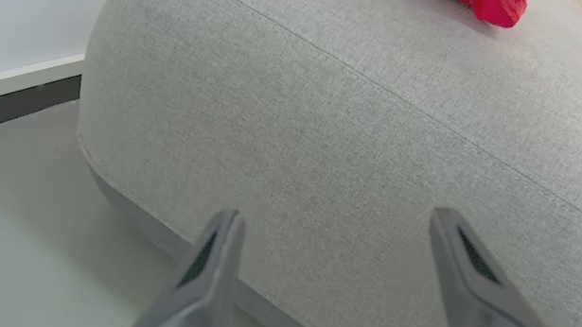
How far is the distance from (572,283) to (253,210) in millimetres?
239

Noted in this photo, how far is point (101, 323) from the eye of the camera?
1.524 feet

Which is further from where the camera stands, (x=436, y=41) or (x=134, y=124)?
(x=134, y=124)

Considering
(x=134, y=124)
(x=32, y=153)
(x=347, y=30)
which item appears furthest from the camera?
(x=32, y=153)

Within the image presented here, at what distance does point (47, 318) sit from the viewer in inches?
17.72

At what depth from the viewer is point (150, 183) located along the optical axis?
43.0cm

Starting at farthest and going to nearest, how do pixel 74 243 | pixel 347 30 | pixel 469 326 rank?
pixel 74 243 > pixel 347 30 > pixel 469 326

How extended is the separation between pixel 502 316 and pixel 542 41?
1.483ft

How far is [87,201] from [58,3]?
25.5 cm

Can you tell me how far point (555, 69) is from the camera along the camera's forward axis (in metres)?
0.397

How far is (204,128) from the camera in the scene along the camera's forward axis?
14.72 inches

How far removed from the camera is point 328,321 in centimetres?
38.9

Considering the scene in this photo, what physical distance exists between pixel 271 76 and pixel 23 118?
18.09 inches

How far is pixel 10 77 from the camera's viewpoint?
59.5 cm

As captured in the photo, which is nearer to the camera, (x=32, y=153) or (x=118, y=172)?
(x=118, y=172)

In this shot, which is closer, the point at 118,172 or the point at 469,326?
the point at 469,326

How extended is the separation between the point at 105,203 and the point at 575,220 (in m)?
0.508

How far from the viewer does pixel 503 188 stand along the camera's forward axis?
0.302 meters

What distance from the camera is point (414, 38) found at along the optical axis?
361mm

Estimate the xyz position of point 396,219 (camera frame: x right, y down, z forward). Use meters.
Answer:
(0.075, 0.040, 0.323)

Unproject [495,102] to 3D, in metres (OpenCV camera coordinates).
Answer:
(0.150, -0.045, 0.331)

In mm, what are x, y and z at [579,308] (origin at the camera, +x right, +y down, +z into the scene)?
(194, 98, 290)

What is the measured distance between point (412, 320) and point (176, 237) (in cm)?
23.4
